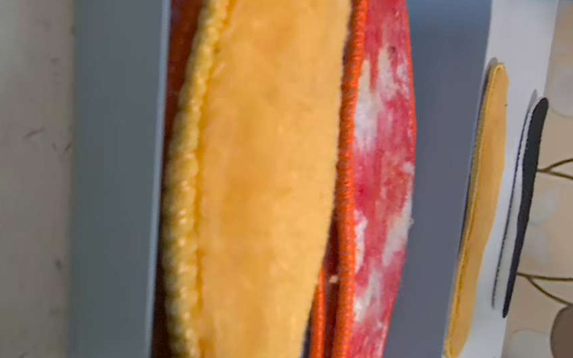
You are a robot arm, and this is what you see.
The distance between the camera and the point at column 501, row 275 comes out to 54.1 centimetres.
The camera sees the point at column 31, row 9 at a depth of 8.7 centimetres.
Of the pair the point at column 137, row 337 and the point at column 320, row 191, the one farther out is the point at column 320, row 191.
The z-distance from the camera to the point at column 326, row 331 is 18.0 centimetres.
The camera is separated from the point at column 72, row 225 by 10.1 centimetres.
